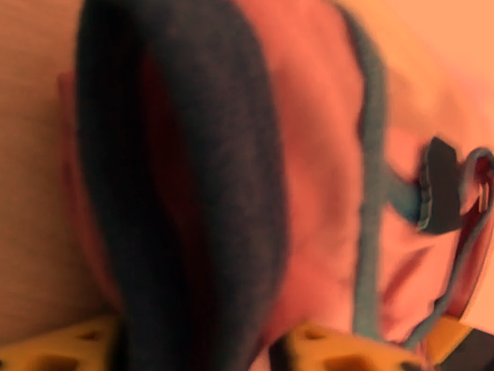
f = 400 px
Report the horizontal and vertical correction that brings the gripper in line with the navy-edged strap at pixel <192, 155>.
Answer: left: 0.003 metres and up: 0.058 metres
